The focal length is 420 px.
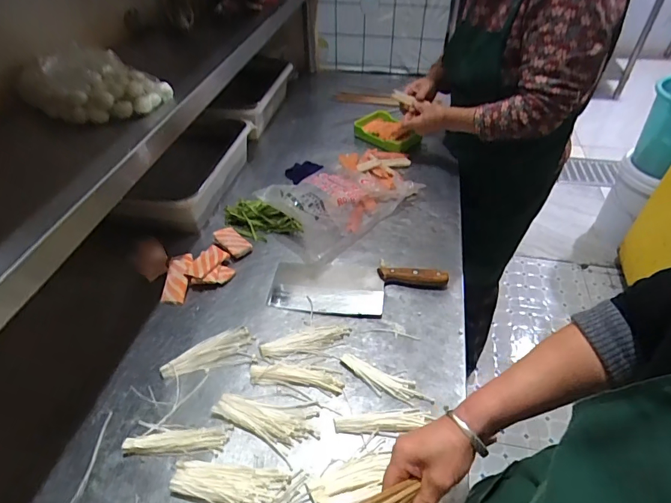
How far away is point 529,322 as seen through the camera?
1654 mm

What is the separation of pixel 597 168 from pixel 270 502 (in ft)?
7.802

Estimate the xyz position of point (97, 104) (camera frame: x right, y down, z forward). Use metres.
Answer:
(-0.359, -0.223, 0.631)

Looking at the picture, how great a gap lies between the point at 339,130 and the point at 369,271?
531 mm

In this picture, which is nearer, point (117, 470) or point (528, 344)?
point (117, 470)

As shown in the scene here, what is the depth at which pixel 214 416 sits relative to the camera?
604 mm

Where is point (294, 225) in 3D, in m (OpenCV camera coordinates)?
(-0.086, -0.055, 0.874)

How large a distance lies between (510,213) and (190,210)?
757 mm

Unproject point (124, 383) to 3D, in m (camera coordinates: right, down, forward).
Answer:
(-0.328, 0.205, 0.646)

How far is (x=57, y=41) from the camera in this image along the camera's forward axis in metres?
0.706

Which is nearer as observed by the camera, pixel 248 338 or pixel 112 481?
pixel 112 481

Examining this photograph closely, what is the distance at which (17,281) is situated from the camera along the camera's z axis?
0.732 metres

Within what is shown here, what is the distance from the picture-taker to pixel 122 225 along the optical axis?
36.50 inches

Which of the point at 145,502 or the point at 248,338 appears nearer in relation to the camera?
the point at 145,502

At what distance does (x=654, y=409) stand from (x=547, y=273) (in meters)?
1.698

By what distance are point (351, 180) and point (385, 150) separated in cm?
19.1

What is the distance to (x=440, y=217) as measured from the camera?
0.921m

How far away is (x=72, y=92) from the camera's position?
0.634 m

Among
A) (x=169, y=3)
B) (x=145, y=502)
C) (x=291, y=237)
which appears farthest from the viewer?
(x=169, y=3)

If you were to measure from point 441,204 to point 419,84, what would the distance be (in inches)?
12.63

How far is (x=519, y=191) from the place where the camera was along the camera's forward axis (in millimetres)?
1009

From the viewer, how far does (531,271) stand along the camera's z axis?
1806 mm

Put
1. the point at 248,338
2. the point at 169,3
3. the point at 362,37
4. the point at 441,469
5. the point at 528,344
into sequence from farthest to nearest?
the point at 528,344
the point at 362,37
the point at 169,3
the point at 248,338
the point at 441,469
